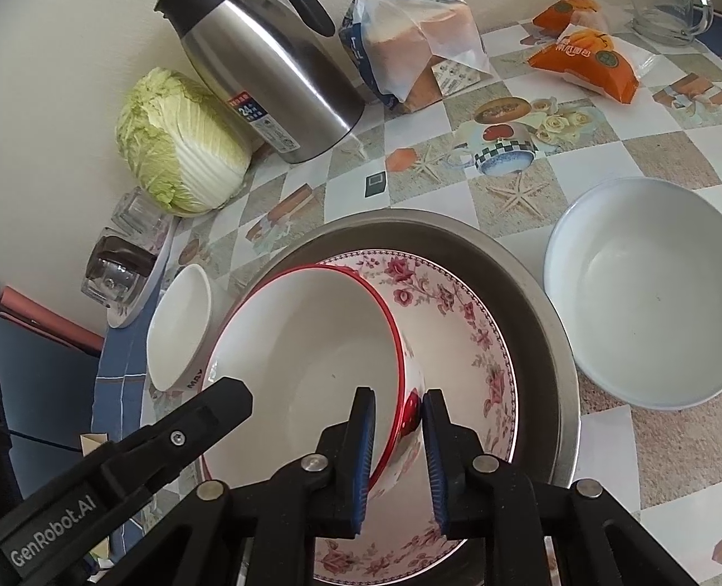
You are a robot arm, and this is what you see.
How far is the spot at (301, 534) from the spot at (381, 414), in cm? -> 9.9 centimetres.
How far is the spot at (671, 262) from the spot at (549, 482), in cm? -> 13.4 centimetres.
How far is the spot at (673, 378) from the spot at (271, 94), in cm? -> 39.7 centimetres.
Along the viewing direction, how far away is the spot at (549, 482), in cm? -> 9.6 centimetres.
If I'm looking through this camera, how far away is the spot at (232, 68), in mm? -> 272 millimetres.
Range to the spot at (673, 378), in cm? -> 11.8 centimetres.
